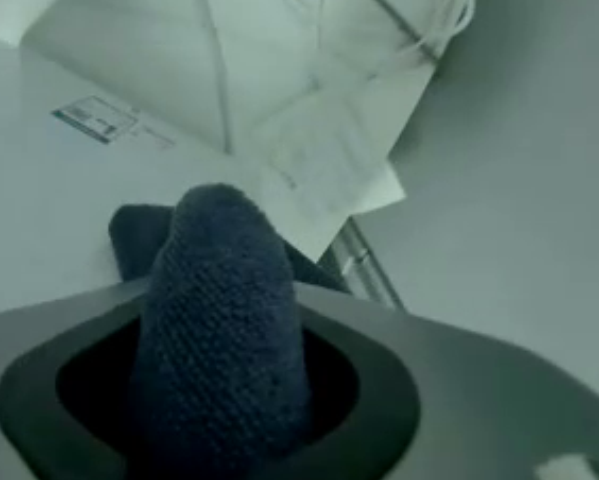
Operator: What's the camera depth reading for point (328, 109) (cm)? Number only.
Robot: 28.3
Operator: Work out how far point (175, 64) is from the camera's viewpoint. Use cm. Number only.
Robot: 24.2
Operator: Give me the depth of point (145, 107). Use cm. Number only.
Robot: 25.7
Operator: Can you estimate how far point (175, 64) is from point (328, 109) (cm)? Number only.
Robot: 15.0
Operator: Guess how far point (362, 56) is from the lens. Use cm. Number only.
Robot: 25.5
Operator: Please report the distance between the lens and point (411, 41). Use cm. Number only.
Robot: 24.5
